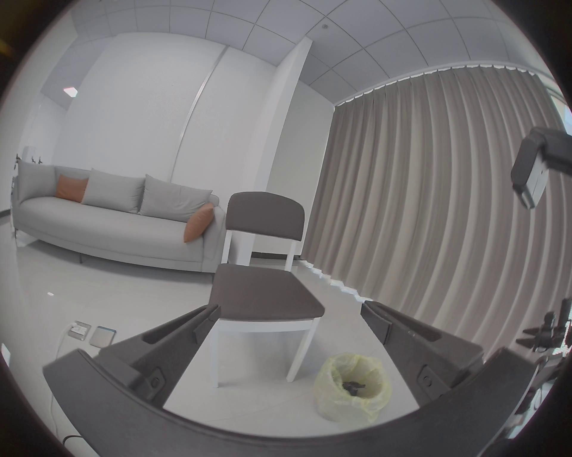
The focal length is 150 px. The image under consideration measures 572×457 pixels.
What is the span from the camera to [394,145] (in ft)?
4.610

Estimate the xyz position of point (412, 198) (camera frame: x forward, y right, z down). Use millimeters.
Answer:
(1257, 1246, -312)

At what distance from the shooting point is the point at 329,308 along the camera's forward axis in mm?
1266

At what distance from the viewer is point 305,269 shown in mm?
2252

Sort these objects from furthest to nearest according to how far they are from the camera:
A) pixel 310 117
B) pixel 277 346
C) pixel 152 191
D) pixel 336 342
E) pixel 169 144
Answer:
pixel 310 117 > pixel 169 144 > pixel 152 191 > pixel 336 342 > pixel 277 346

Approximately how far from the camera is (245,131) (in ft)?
5.685

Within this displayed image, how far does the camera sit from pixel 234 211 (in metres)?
0.687

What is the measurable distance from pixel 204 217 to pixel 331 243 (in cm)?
162.7

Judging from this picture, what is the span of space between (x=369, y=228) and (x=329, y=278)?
2.880 ft

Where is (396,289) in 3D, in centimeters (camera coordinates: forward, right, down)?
(128.9, 110.2, 59.8)

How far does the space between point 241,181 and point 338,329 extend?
1660mm

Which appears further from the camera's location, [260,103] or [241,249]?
[260,103]

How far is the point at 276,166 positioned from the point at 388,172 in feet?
4.832

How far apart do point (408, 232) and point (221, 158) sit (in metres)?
2.227

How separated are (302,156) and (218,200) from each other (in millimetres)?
1475

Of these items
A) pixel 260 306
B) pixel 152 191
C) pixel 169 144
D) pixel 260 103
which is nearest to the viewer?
pixel 260 306

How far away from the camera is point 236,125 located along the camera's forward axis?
167.0cm

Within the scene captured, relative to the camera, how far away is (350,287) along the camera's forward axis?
173.3cm

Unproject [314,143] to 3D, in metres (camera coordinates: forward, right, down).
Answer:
(2.372, 0.463, -1.448)

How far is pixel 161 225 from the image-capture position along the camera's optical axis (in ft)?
3.422

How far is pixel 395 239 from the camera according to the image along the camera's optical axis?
1353mm

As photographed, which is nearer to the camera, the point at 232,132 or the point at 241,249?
the point at 241,249

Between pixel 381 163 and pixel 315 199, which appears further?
pixel 315 199
